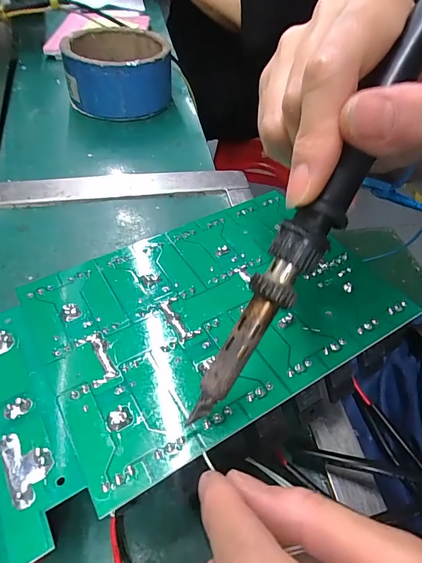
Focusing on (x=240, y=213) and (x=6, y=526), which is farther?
(x=240, y=213)

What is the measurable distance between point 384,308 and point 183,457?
128 mm

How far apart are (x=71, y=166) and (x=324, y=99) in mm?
309

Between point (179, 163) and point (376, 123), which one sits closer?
point (376, 123)

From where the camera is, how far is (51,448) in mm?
155

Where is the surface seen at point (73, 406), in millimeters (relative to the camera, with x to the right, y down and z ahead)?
(-61, 55, 167)

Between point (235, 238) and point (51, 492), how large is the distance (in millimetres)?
163

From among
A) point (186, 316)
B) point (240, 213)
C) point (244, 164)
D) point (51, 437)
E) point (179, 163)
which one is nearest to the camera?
point (51, 437)

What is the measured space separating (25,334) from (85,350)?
0.034 metres

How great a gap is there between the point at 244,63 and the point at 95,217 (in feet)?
2.132

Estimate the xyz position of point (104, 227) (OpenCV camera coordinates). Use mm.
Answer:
(-92, -47, 326)

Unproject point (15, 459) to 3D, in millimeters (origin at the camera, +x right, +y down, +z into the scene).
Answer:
(-78, 71, 152)

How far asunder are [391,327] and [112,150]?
1.080 ft

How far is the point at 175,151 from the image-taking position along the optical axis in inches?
15.98

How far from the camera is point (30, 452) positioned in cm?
15.4

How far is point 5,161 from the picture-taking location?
1.241 ft

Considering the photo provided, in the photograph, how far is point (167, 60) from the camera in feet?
1.432

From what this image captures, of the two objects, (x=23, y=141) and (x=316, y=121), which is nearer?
(x=316, y=121)

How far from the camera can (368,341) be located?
0.189 metres

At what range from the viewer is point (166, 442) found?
157mm

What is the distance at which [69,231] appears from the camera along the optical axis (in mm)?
319

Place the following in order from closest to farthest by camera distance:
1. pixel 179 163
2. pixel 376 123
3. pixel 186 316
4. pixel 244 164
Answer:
pixel 376 123 < pixel 186 316 < pixel 179 163 < pixel 244 164

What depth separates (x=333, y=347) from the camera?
18.8 centimetres
